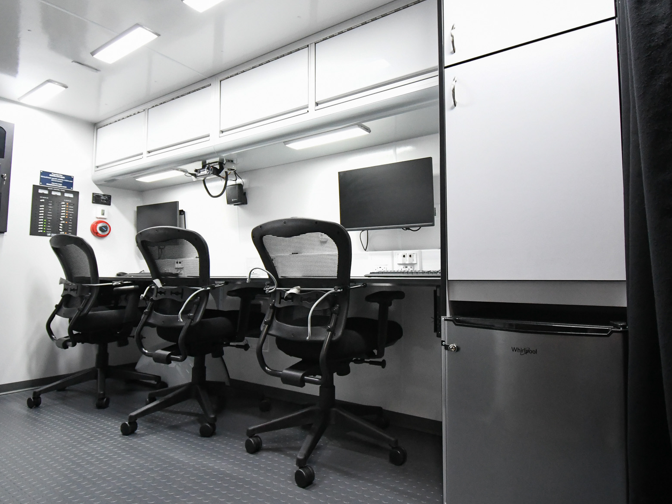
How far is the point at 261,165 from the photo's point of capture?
3217 millimetres

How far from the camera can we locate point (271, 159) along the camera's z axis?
3020 millimetres

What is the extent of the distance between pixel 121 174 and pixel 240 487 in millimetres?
3131

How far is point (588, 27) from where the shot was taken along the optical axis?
3.77ft

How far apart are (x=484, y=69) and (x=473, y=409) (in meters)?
1.25

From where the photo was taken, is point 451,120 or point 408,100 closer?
point 451,120

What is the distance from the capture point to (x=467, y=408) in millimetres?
1260

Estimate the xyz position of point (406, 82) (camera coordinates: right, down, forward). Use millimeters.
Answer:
(395, -929, 1985)

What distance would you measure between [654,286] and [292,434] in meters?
2.13

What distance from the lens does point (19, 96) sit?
3520 mm

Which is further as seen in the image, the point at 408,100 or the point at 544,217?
the point at 408,100

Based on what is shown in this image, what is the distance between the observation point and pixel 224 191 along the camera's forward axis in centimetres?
342

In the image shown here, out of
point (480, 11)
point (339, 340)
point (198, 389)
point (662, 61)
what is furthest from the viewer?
point (198, 389)

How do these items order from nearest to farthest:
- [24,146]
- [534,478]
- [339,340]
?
[534,478], [339,340], [24,146]

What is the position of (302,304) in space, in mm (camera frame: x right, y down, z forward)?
(-158, 263, 1878)

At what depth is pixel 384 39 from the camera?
6.91 feet

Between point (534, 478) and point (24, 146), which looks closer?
point (534, 478)

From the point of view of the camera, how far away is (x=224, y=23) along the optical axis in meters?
2.42

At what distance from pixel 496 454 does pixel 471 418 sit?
0.13 meters

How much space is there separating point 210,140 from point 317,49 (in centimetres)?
109

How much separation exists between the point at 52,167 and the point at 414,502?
4.15 metres

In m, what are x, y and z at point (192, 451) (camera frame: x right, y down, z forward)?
(-0.74, 1.04, 2.03)

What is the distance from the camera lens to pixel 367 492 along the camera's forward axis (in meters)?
1.57
